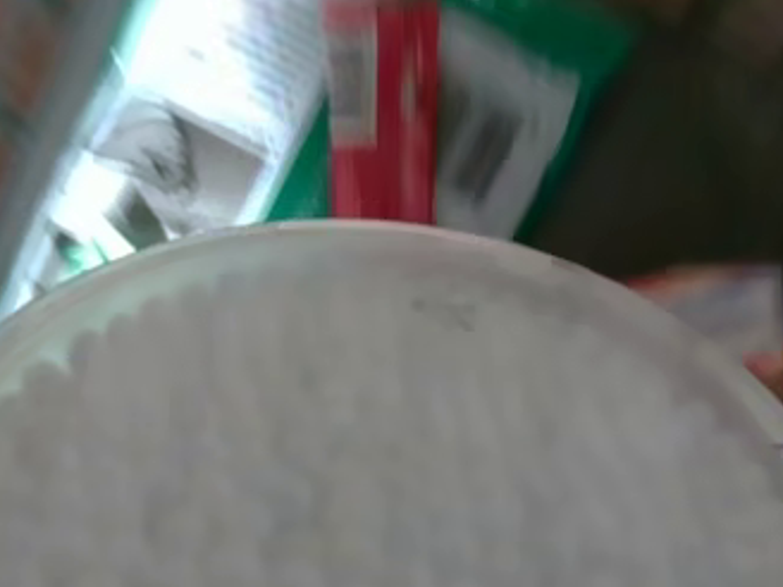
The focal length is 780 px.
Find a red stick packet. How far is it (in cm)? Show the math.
Location: (378, 22)
Endpoints: (330, 107), (435, 107)
Apparent size = 435 - 330 = 105 px
True size ≈ 3.0 cm
Depth = focal length × true size / apparent size = 780 × 3.0 / 105 = 22.3 cm
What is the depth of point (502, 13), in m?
0.225
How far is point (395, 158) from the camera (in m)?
0.221
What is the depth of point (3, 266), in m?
0.238
